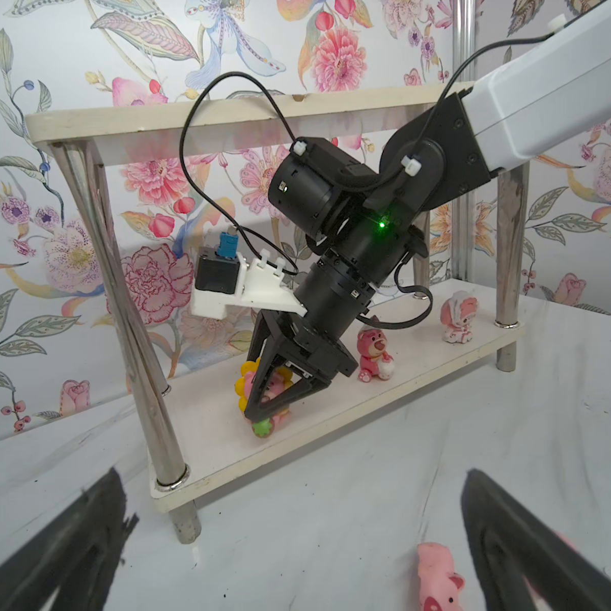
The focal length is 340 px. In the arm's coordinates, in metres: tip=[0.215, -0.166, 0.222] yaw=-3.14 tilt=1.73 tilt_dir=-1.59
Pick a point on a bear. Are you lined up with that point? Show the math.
Bear: at (377, 352)
Spot straight below the gripper: below the picture
Offset right in the picture ≈ 0.085 m
Offset up in the picture ≈ 0.281 m
Picture right, in the arm's axes = (cos(yaw), sin(yaw)) = (cos(-3.14), sin(-3.14)) = (-1.000, -0.002)
Picture up, in the arm's axes = (-sin(yaw), cos(yaw)) = (0.002, -1.000)
Move = offset right × picture right + offset up × picture up = 0.085 × (-1.000, -0.002) + 0.281 × (0.002, -1.000) = (-0.084, -0.281) m
Target = tip + move = (0.215, -0.166) + (-0.084, -0.281) = (0.131, -0.447) m
Distance to move = √((-0.084)² + (-0.281)²) = 0.293 m
Lined up (within 0.02 m)? 0.293 ≥ 0.02, so no
